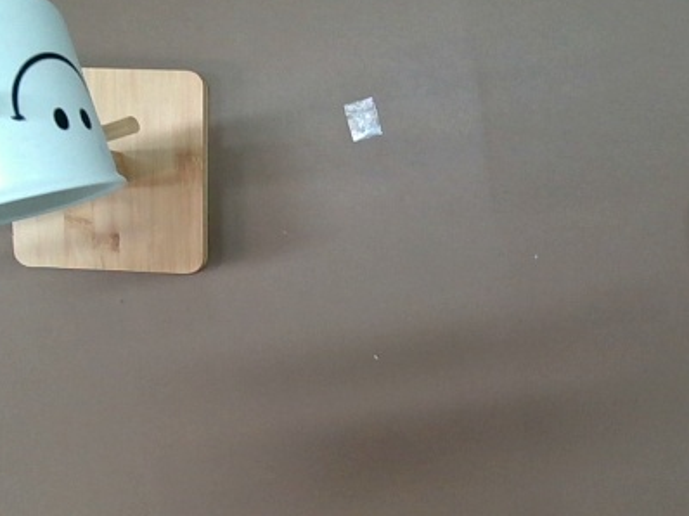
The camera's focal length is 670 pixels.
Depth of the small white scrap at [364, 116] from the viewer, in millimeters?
Around 540 mm.
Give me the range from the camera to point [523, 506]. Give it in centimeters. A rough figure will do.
Looks like 54 cm.
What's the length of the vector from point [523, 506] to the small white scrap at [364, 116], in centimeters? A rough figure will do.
35 cm or so.
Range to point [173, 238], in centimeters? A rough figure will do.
55 cm from the camera.
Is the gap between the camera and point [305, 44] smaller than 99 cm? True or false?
True
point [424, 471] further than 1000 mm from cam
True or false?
False
